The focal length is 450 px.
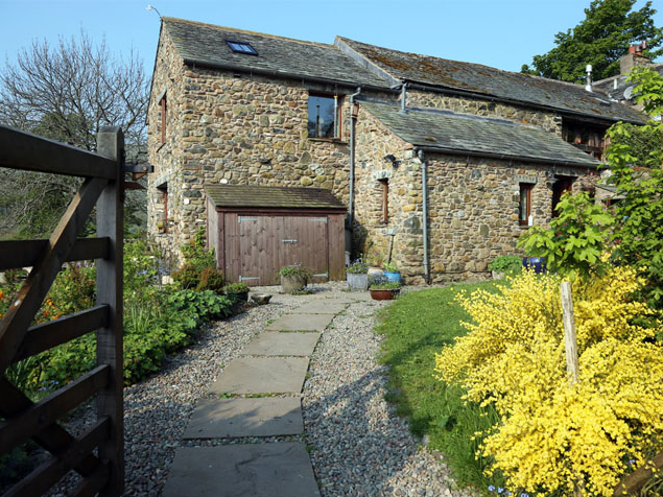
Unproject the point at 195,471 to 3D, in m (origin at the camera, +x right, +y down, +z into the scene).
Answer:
(-0.86, 1.42, 2.85)

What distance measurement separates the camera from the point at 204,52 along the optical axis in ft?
38.9

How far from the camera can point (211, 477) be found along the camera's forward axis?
279 centimetres

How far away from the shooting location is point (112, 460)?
2.46 metres

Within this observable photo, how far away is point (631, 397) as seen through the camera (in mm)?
2393

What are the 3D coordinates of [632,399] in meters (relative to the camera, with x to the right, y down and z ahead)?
(1.67, 0.84, 2.47)

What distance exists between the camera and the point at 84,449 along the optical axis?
216 centimetres

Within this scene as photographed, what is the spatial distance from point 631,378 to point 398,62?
14.0m

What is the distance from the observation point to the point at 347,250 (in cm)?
1257

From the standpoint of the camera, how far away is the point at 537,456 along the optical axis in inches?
90.8

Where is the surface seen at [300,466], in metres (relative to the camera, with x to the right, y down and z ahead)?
(-0.21, 1.44, 2.95)

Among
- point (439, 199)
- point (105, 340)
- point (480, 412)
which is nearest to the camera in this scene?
point (105, 340)

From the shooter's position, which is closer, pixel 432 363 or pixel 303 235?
pixel 432 363

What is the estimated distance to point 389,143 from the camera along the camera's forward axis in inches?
453

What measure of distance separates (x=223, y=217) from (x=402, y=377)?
730 centimetres

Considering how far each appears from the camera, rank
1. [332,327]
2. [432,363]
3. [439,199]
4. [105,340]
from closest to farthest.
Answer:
1. [105,340]
2. [432,363]
3. [332,327]
4. [439,199]

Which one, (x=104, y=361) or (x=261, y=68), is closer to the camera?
(x=104, y=361)

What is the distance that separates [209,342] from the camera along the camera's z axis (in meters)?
5.89

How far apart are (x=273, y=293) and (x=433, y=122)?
22.3 feet

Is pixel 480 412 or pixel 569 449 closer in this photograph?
pixel 569 449

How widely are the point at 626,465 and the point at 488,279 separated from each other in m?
9.61

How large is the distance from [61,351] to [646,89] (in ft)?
18.6

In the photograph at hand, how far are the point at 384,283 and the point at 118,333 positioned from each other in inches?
309
